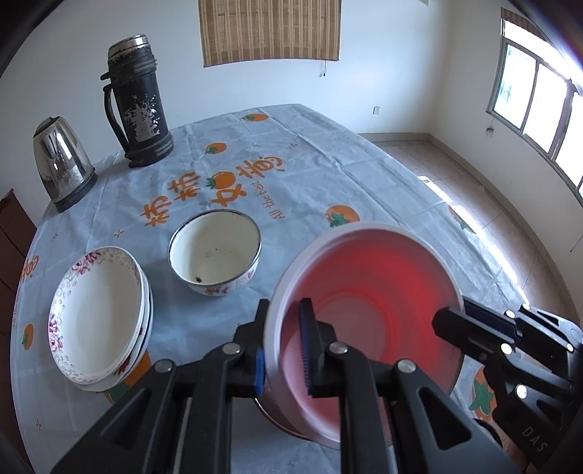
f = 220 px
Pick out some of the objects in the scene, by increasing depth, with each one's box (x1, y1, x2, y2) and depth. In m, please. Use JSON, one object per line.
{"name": "white floral plate", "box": [74, 269, 153, 392], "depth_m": 0.163}
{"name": "white enamel bowl", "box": [168, 209, 261, 296], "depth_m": 0.285}

